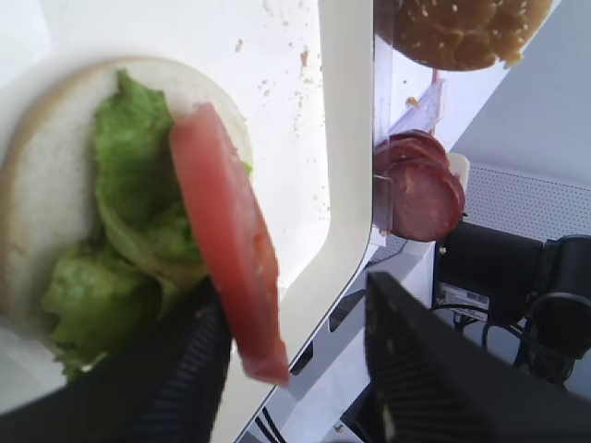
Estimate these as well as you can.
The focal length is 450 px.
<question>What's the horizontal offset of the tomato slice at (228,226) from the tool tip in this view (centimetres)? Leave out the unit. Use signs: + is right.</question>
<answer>-1.7</answer>
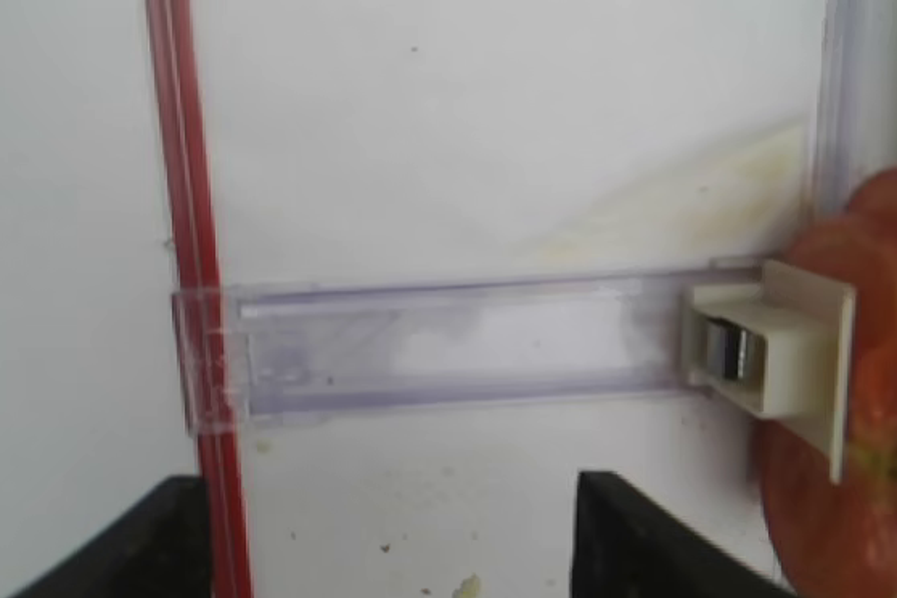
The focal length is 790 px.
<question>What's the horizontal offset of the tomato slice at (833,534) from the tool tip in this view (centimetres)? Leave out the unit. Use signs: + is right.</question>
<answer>10.2</answer>
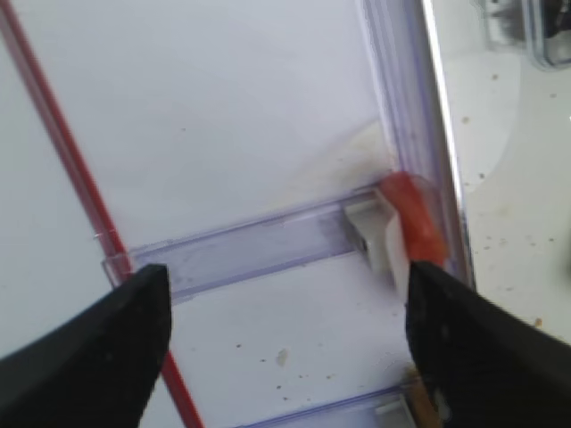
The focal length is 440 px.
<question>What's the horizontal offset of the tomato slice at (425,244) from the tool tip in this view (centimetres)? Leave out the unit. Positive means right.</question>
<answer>6.0</answer>
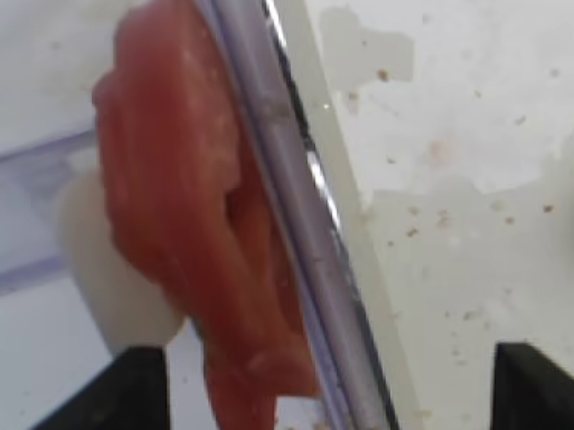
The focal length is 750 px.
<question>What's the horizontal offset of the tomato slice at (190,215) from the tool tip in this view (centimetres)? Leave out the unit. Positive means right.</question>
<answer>-2.4</answer>
